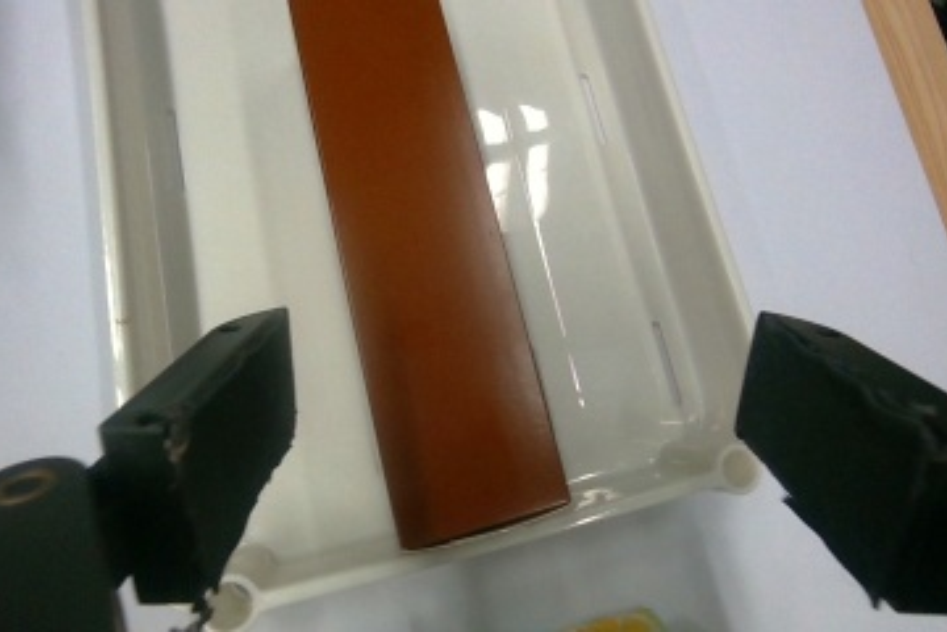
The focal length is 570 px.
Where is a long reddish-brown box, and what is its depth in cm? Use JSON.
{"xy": [474, 472], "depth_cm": 15.3}
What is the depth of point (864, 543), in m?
0.07
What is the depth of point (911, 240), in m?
0.27
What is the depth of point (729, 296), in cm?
20.4
